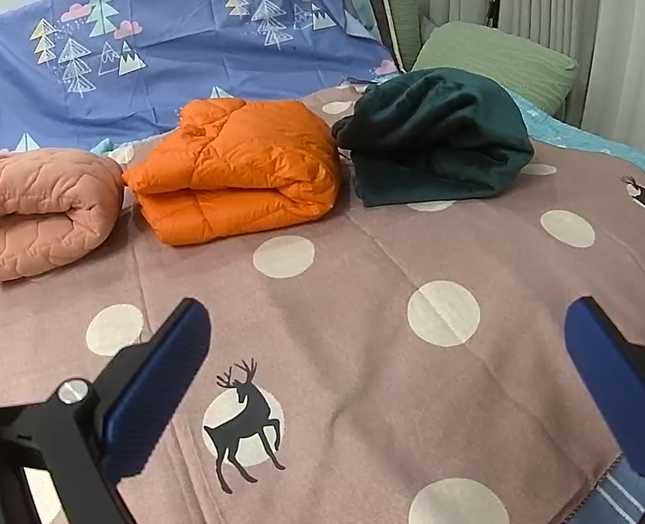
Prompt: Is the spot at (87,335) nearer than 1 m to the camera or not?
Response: yes

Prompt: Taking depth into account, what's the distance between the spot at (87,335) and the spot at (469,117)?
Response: approx 0.502 m

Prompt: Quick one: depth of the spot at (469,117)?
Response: Estimated at 0.478 m.

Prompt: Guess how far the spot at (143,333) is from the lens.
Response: The depth is 0.417 m.

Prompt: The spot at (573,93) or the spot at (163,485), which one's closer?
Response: The spot at (163,485) is nearer the lens.

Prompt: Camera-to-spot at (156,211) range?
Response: It's about 0.487 m away.

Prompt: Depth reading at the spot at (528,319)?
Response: About 0.370 m.

